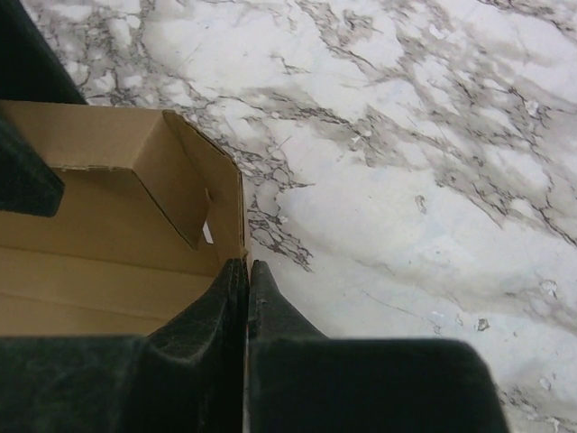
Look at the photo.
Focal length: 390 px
what is distance of the spot at (x=223, y=163) to the camera
[a] 4 centimeters
[b] 14 centimeters
[c] 9 centimeters
[d] 6 centimeters
b
what is distance of the spot at (x=476, y=84) to the camera
[a] 47 centimeters
[b] 28 centimeters
[c] 17 centimeters
b
what is distance of the spot at (x=87, y=86) to the camera
[a] 30 centimeters
[b] 47 centimeters
a
what is distance of the spot at (x=156, y=78) to the camera
[a] 30 centimeters
[b] 15 centimeters
a
what is distance of the spot at (x=404, y=203) to the camera
[a] 44 centimeters
[b] 76 centimeters
[c] 15 centimeters
[d] 26 centimeters
d
what is distance of the spot at (x=259, y=401) to the camera
[a] 2 centimeters
[b] 3 centimeters
b
depth from camera for the spot at (x=409, y=235)
[a] 40 centimeters
[b] 10 centimeters
[c] 25 centimeters
[d] 16 centimeters
c
